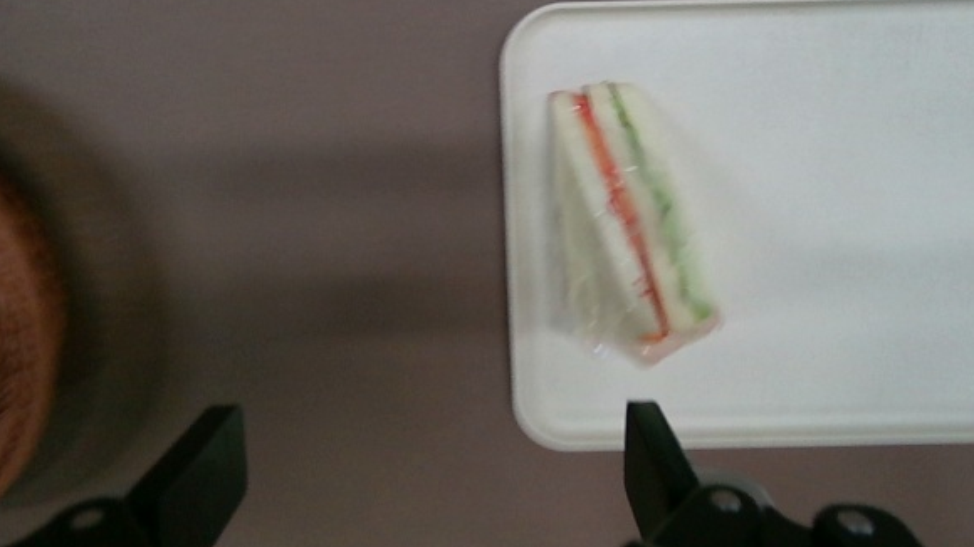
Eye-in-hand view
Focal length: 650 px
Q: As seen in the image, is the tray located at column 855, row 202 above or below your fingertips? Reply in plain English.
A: In the image, the tray located at column 855, row 202 is above the fingertips.
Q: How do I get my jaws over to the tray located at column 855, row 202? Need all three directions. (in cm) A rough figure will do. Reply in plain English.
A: The move is 20 cm to the right, 1 cm up and 21 cm forward.
